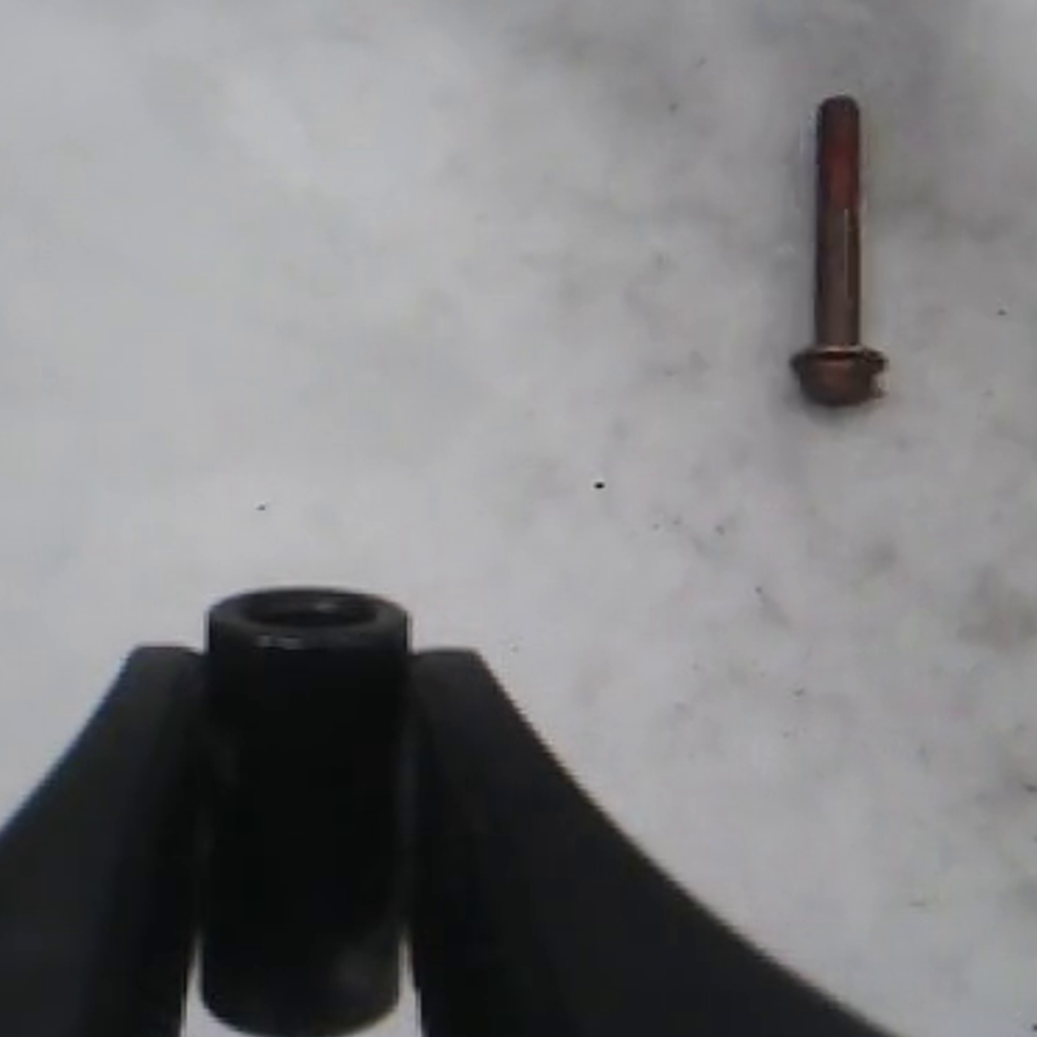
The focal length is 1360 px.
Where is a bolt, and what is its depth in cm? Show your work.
Location: (837, 252)
Opposite edges: (839, 96), (839, 408)
Span in the image = 408 − 96 = 312 px
Actual span ≈ 7.9 cm
Depth = focal length × actual span / span in the image = 1360 × 7.9 / 312 = 34.4 cm
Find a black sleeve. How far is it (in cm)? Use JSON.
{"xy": [305, 809], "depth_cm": 10.5}
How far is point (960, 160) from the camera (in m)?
0.335
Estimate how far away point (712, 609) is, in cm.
31.1
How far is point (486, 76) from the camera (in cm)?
35.6
